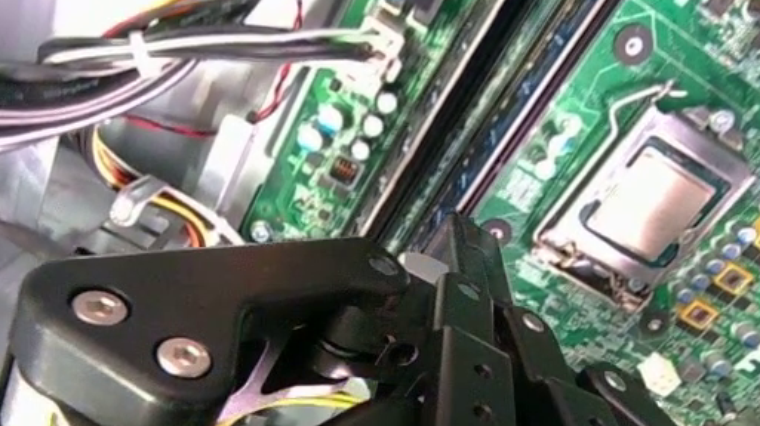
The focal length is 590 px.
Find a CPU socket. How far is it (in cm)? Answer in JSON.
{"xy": [622, 227], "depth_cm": 20.3}
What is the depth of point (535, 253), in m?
0.212
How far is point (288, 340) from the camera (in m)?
0.113
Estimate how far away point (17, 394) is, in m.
0.076
